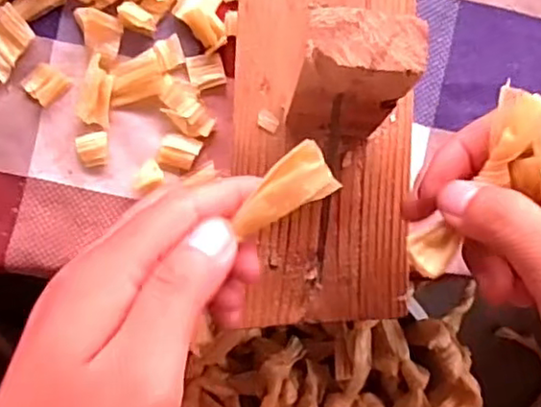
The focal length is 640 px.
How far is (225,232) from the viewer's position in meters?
0.221

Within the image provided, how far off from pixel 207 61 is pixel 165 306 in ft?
0.574

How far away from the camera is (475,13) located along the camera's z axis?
349mm

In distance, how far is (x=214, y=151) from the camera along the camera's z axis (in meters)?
0.337

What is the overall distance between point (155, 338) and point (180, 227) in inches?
1.62

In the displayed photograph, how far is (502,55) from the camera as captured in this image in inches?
13.77

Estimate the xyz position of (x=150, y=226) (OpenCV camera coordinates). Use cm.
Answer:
(-4.0, 0.8, 21.6)

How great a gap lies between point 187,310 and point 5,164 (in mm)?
181

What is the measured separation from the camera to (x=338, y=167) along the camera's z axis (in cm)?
30.5

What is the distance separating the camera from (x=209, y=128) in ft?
1.096

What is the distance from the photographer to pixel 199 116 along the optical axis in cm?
33.2

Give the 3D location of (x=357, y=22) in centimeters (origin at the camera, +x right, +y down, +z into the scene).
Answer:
(2.9, -6.1, 21.4)

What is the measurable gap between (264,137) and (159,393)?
14.6 cm

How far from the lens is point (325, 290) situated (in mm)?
303

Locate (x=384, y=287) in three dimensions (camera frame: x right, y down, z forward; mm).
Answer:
(54, 40, 304)

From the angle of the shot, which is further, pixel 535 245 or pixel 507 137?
pixel 507 137

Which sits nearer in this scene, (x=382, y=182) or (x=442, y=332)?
(x=382, y=182)

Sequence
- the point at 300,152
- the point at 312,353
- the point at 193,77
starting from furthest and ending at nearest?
the point at 312,353 → the point at 193,77 → the point at 300,152

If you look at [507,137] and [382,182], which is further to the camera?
[382,182]

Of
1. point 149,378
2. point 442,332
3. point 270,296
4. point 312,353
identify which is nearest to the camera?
point 149,378

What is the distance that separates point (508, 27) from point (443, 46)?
3.9 centimetres

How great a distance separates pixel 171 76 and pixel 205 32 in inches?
1.14

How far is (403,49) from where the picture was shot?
214 millimetres
